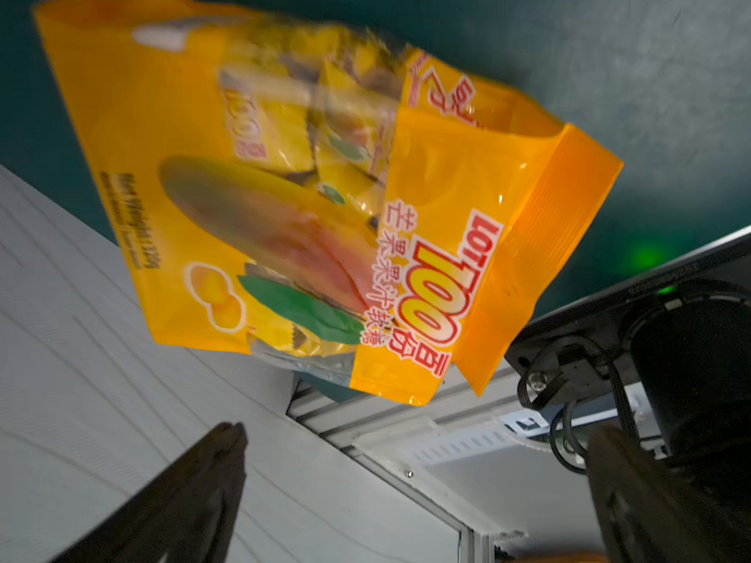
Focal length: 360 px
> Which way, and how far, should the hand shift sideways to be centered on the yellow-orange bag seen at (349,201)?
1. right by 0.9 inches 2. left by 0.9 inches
2.
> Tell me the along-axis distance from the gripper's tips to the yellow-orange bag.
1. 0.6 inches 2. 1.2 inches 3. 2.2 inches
3.
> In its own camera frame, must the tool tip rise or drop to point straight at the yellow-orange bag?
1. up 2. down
1.
